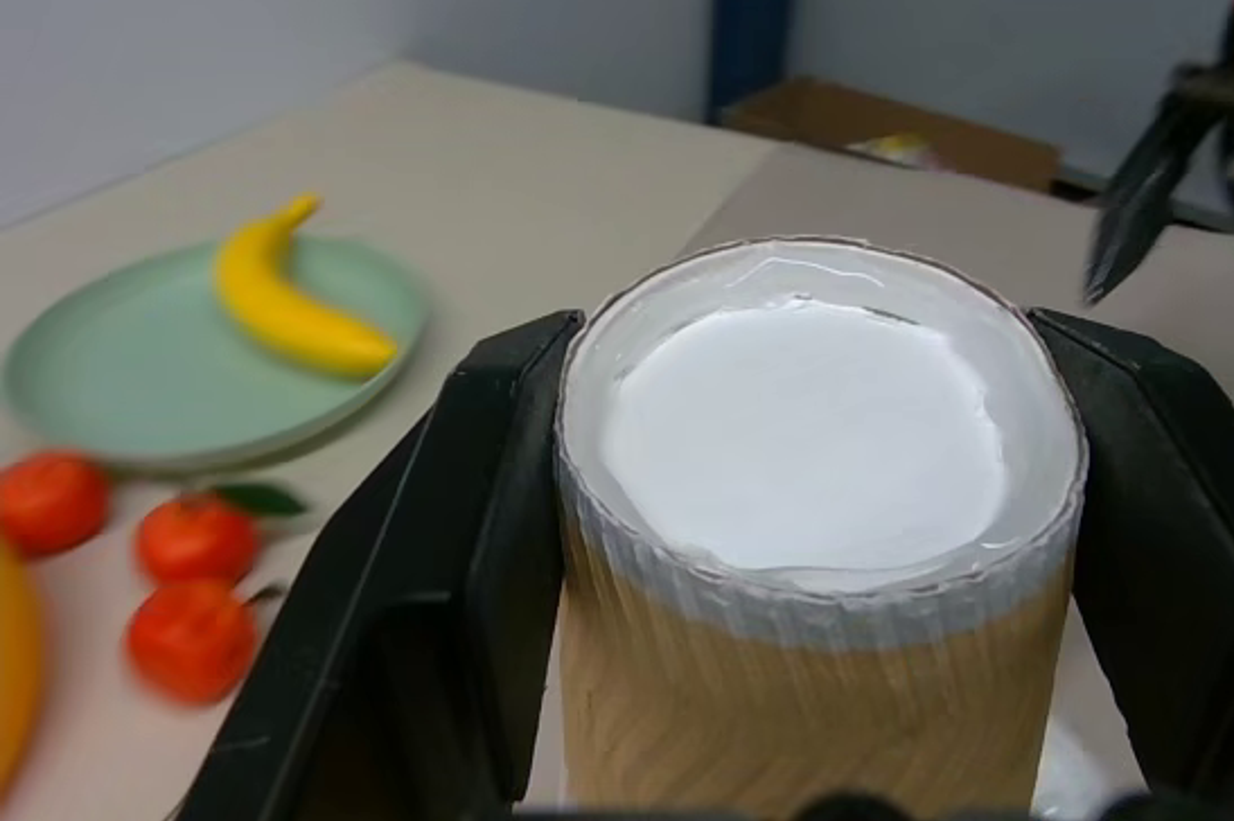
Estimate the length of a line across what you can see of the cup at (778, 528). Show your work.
True size ≈ 4.5 cm
Edge pixels: (565, 528), (1077, 528)
Size in pixels = 1077 − 565 = 512 px
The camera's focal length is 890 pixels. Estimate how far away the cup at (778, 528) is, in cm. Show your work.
Depth = focal length × true size ÷ size in pixels = 890 × 4.5 ÷ 512 = 7.8 cm
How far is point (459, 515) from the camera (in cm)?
6.4
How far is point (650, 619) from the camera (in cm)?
7.3
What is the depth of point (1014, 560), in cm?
7.1
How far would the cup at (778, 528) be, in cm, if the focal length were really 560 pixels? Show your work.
Depth = focal length × true size ÷ size in pixels = 560 × 4.5 ÷ 512 = 4.9 cm
